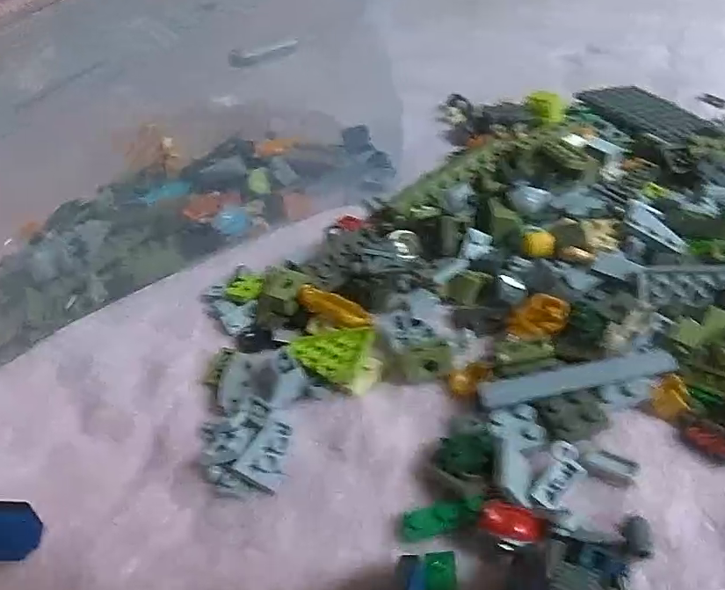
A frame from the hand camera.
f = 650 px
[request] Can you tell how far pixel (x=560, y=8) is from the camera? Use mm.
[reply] About 609 millimeters.
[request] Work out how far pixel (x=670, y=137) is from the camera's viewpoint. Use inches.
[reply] About 11.7 inches.
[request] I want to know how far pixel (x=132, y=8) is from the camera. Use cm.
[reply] About 22.3 centimeters.
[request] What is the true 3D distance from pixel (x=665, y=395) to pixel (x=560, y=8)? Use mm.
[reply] About 554 millimeters.
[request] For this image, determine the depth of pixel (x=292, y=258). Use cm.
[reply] About 29.1 centimeters.
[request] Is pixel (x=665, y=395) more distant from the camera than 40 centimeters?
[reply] No.
